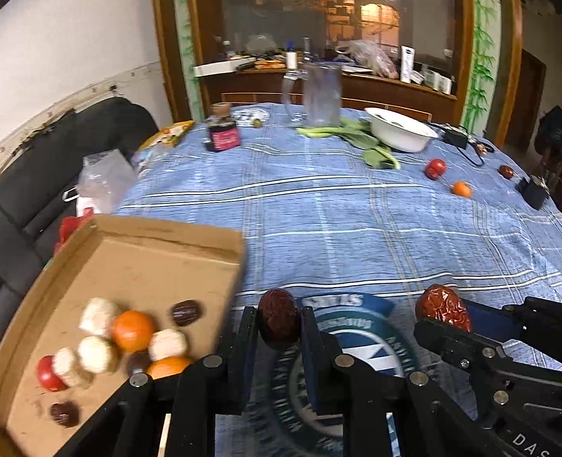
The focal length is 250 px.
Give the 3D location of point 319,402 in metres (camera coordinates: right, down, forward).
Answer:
(0.012, 0.054, 0.061)

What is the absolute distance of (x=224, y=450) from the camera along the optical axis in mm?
109

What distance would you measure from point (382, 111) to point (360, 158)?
0.166 metres

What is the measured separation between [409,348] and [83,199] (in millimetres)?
848

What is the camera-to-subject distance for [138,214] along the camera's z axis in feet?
0.965

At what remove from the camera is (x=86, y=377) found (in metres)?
0.123

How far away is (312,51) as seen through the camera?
921 millimetres

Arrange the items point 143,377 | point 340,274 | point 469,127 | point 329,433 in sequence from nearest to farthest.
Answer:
point 143,377
point 329,433
point 340,274
point 469,127

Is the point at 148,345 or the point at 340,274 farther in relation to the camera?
the point at 340,274

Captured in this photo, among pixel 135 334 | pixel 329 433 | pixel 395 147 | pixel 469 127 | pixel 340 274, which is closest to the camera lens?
pixel 329 433

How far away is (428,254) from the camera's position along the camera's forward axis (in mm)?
233

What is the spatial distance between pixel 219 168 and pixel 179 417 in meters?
0.317

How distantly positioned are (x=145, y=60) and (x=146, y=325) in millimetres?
1697

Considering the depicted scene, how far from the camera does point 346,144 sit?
0.437 m

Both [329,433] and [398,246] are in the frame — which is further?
[398,246]

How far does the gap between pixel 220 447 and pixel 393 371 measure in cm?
13.8

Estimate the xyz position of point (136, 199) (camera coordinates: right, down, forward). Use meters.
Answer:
(-0.210, -0.045, 0.311)

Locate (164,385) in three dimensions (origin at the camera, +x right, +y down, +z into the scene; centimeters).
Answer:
(-4.1, 5.3, 6.5)

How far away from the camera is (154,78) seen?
1.236 metres

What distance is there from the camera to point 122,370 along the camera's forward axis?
138mm

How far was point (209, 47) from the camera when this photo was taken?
3.258ft

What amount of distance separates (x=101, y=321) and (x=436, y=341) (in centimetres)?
22.6

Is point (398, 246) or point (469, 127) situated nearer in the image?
point (398, 246)
